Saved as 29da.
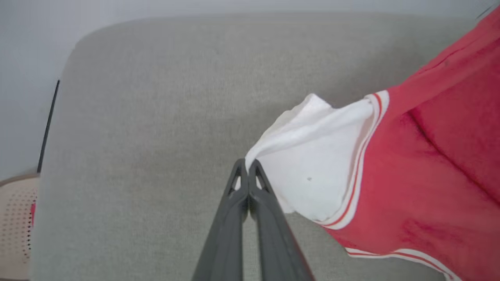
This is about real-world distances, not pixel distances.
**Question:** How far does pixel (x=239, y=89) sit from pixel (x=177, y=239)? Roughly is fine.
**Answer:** 207 mm.

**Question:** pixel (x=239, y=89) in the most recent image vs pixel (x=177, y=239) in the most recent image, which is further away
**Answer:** Pixel (x=239, y=89) in the most recent image.

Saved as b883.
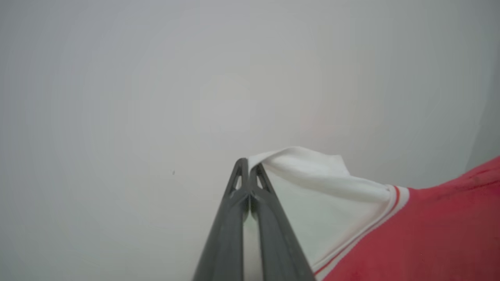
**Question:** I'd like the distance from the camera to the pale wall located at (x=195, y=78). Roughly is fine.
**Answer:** 334 mm.

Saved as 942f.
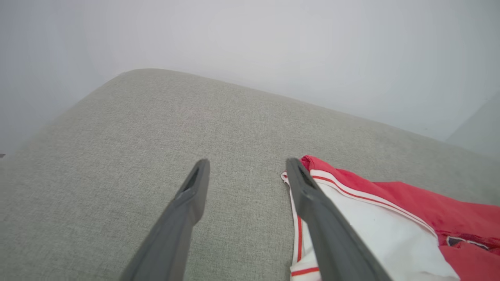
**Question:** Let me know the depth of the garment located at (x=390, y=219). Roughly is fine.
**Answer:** 215 mm.

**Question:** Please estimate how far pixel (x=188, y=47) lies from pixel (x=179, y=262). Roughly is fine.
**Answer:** 609 mm.

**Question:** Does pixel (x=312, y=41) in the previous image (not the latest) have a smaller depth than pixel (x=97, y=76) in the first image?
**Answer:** No.

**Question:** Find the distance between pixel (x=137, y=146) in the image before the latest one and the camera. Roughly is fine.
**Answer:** 328 mm.

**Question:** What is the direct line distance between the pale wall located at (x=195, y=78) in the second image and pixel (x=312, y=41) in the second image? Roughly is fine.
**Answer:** 230 mm.

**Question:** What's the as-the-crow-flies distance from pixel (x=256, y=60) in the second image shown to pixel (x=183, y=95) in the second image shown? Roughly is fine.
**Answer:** 145 mm.

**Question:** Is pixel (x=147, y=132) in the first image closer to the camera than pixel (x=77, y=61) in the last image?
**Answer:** Yes.

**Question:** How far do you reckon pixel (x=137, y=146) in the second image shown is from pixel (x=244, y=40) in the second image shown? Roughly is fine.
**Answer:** 267 mm.

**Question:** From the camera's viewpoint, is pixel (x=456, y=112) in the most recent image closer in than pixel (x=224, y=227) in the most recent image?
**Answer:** No.

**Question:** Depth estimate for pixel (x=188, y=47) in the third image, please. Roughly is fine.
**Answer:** 570 mm.

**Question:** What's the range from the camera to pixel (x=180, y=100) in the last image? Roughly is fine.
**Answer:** 355 mm.

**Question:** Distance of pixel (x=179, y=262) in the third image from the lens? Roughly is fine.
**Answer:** 62 mm.

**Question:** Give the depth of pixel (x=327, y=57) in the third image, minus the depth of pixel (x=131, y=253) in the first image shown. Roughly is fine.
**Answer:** 323 mm.

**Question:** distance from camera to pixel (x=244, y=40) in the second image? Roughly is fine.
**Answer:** 348 mm.

